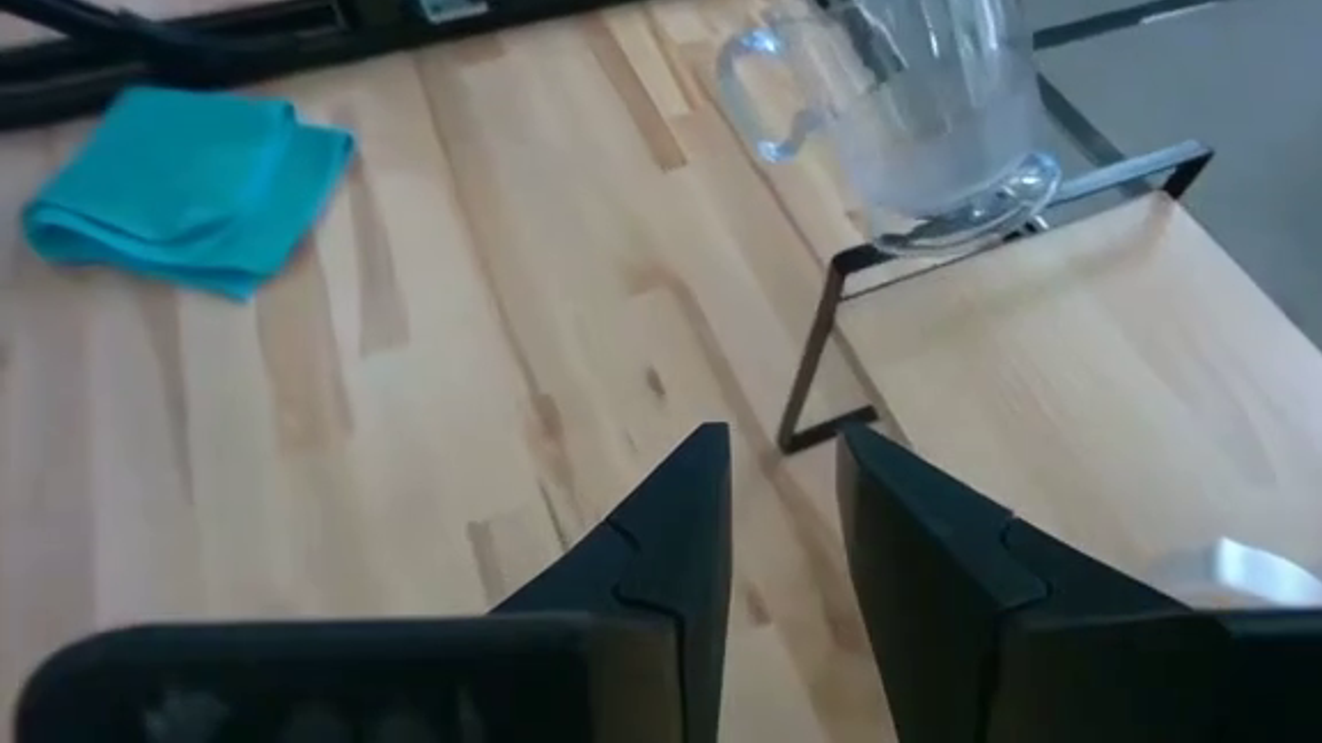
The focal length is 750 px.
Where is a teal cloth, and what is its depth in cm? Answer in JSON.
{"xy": [187, 200], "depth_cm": 49.1}
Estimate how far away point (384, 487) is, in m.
0.42
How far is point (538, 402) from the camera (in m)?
0.45
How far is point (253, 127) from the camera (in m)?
0.53
